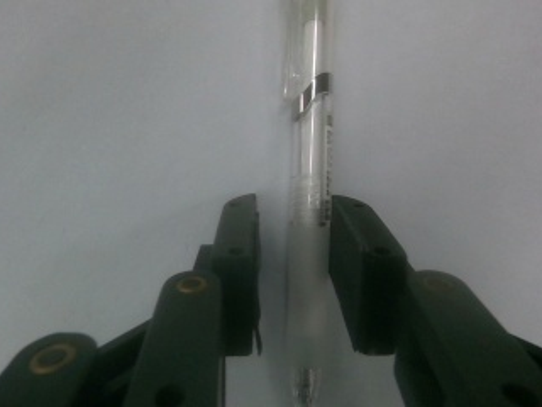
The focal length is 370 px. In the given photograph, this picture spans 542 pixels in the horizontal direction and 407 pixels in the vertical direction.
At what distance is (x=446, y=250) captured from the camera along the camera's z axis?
11.4cm

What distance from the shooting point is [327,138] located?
0.357ft

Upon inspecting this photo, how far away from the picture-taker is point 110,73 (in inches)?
4.33

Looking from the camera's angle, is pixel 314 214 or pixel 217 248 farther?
pixel 314 214

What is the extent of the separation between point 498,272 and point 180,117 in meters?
0.108

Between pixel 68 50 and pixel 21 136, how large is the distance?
0.098ft

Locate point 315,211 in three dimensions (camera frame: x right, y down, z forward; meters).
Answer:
(0.011, 0.002, 0.093)

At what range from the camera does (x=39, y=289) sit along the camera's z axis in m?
0.106

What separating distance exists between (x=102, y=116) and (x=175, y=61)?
0.028m

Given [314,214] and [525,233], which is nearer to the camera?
[314,214]

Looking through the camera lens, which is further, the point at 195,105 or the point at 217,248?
the point at 195,105

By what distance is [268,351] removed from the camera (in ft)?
0.362

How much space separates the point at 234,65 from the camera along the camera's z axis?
4.41 inches

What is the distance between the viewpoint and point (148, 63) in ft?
0.363

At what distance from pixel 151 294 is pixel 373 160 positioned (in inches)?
3.08

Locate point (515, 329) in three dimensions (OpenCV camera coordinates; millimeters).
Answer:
(75, 39, 114)

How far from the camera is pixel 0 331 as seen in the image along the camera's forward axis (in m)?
0.105
